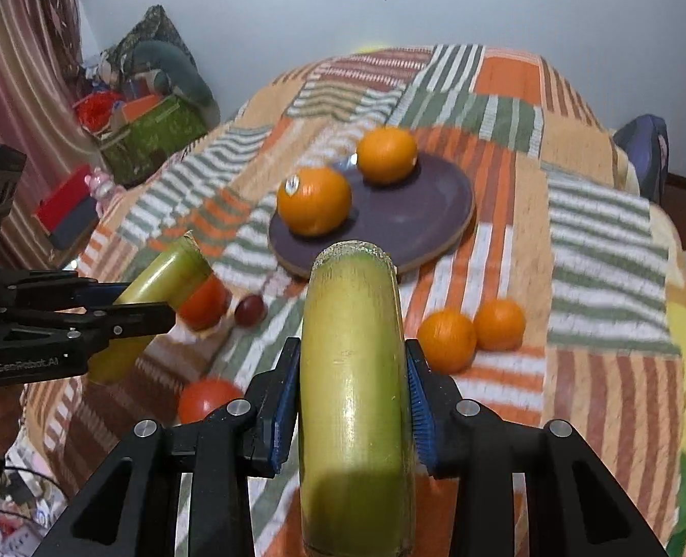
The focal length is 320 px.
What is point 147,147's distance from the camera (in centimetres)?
117.9

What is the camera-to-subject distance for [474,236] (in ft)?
0.777

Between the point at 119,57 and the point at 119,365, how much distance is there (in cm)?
179.1

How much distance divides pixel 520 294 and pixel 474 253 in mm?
50

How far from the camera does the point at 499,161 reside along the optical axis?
0.329m

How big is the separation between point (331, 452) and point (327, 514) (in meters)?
0.019

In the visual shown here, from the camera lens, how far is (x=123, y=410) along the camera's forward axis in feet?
0.602

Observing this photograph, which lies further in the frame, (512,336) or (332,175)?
(332,175)

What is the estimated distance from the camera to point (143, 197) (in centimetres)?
38.1

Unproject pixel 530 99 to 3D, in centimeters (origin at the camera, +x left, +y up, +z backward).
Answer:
(-29.1, 27.7, -36.9)

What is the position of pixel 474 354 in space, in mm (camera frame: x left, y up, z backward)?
(-81, -48, -180)

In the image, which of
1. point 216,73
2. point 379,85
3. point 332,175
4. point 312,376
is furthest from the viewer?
point 216,73

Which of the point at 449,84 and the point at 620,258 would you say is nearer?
the point at 620,258

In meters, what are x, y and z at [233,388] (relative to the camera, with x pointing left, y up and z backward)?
(0.063, -0.063, -0.165)

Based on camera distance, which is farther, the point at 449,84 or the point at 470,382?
the point at 449,84

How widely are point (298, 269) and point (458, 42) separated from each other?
123.4cm

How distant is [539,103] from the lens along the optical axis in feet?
1.192

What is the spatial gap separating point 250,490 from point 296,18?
58.72 inches

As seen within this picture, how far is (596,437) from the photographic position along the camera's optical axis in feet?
0.385

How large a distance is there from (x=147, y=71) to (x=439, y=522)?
1.818 meters

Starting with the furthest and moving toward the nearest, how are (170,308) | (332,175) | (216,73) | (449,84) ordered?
(216,73)
(449,84)
(332,175)
(170,308)

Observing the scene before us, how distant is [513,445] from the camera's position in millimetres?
63

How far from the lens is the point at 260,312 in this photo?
23.3 cm
